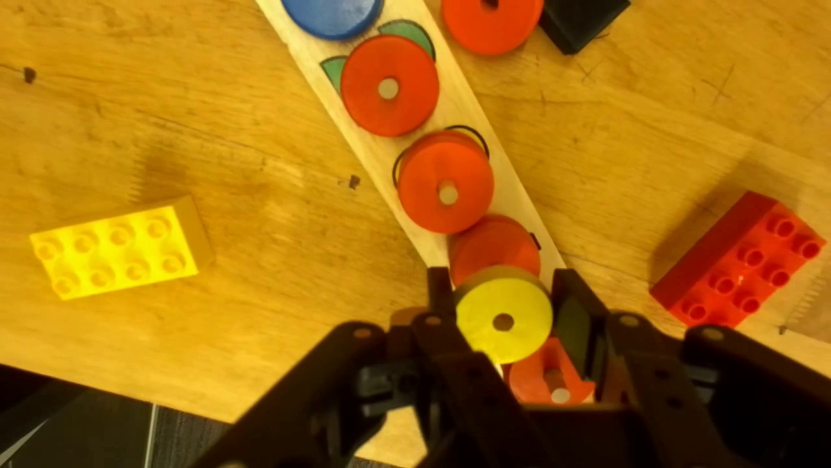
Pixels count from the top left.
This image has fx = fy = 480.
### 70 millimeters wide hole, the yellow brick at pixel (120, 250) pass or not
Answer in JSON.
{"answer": true}

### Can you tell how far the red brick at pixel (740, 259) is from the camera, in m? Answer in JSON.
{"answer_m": 0.202}

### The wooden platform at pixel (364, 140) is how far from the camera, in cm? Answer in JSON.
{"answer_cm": 19.6}

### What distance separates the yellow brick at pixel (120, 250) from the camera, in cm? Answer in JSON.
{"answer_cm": 20.1}

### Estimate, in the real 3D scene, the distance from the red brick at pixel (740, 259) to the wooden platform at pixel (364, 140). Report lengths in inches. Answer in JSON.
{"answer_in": 6.5}

